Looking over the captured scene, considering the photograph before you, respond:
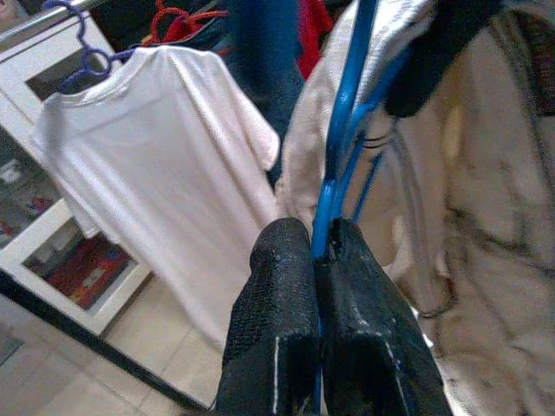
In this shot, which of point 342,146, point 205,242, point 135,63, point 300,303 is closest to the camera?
point 300,303

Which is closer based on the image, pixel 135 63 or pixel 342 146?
pixel 342 146

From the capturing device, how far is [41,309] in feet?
1.618

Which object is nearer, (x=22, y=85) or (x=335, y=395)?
(x=335, y=395)

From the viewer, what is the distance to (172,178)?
2.119 feet

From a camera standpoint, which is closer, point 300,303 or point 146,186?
point 300,303

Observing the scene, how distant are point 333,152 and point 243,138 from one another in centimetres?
54.8

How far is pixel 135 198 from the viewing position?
0.655 metres

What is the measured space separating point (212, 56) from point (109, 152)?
0.232 m

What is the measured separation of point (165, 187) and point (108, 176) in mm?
96

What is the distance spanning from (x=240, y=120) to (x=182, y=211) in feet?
0.708

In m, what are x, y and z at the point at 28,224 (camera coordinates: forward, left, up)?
(1.015, 0.729, -0.056)

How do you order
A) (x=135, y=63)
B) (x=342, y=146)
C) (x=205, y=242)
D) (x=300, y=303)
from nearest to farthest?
(x=300, y=303)
(x=342, y=146)
(x=135, y=63)
(x=205, y=242)

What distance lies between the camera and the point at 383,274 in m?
0.075

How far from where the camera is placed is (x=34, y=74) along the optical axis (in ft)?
3.193

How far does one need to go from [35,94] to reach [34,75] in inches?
1.99

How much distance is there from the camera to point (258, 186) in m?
0.670

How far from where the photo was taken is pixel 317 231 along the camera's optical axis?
3.40 inches

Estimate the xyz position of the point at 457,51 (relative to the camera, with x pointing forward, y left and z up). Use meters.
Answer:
(0.121, -0.060, 0.052)

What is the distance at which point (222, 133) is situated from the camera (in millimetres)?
607

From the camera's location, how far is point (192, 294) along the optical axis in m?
0.797

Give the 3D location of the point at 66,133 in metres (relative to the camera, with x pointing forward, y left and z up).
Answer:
(0.556, 0.339, 0.112)

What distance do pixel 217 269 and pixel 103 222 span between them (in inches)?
10.07
